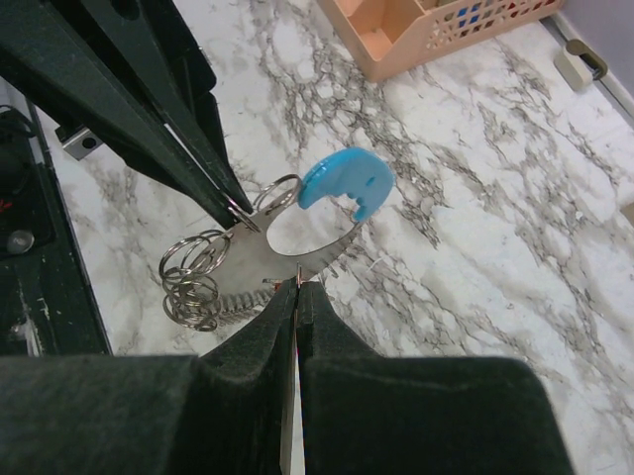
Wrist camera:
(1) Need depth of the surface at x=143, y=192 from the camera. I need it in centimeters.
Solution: 47.8
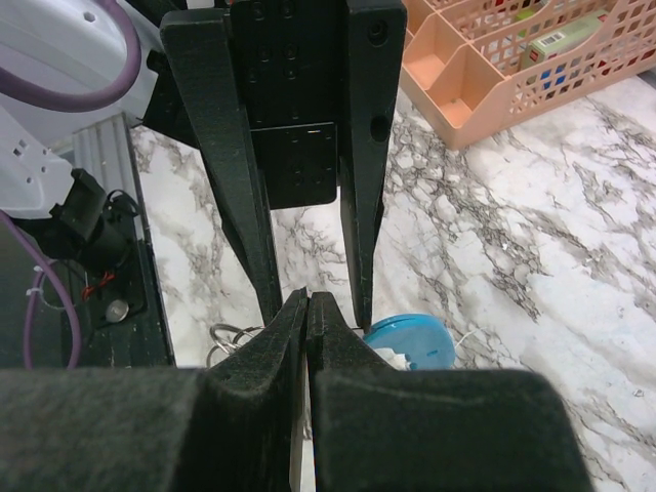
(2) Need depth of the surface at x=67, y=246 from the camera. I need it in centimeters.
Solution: 44.3
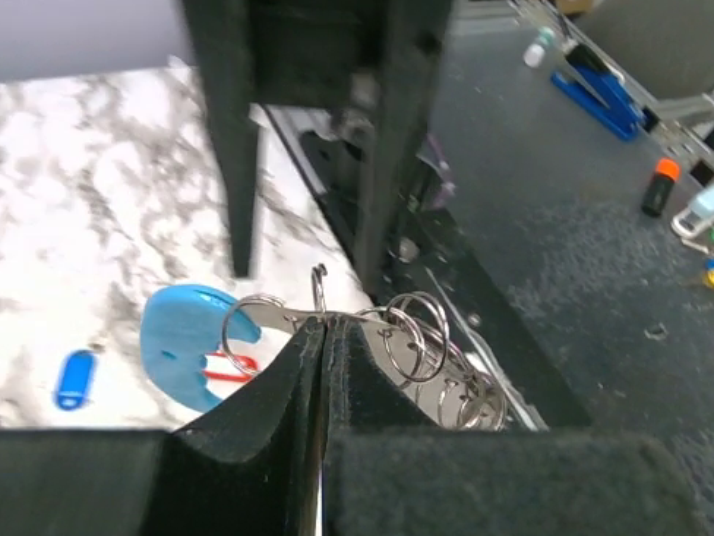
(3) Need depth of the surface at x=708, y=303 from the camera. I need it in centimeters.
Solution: 62.2
